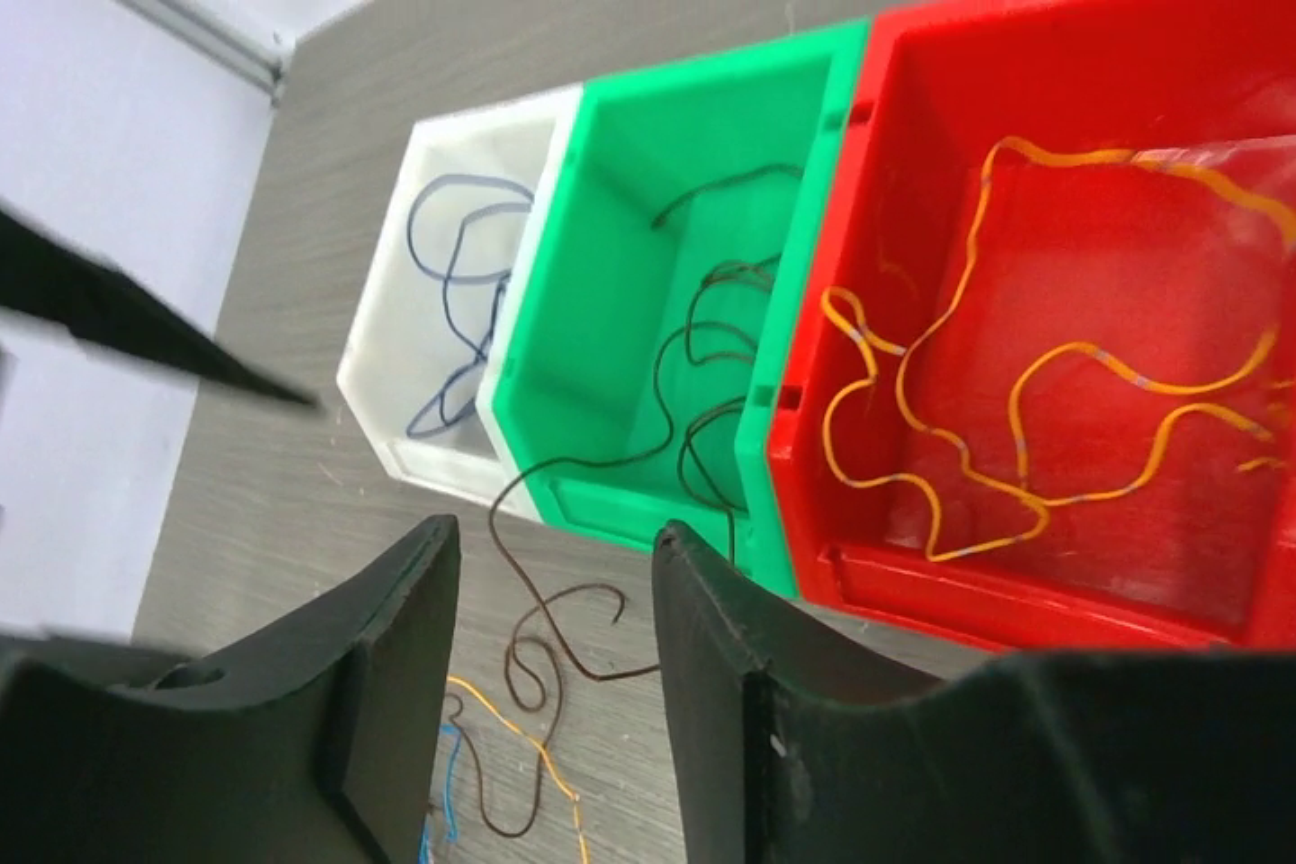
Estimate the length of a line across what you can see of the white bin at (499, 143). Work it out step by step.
Physical span ≈ 18.7 cm
Opposite edges: (417, 484), (480, 108)
Span in the image = sqrt((480 - 417)^2 + (484 - 108)^2) = 381 px
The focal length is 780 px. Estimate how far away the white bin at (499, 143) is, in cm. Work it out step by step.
Depth = focal length * physical span / span in the image = 780 * 18.7 / 381 = 38.3 cm
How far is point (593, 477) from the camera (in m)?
0.34
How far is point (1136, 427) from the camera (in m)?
0.23
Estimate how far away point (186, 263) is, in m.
0.78
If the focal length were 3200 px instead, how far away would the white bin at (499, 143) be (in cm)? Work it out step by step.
Depth = focal length * physical span / span in the image = 3200 * 18.7 / 381 = 157.1 cm
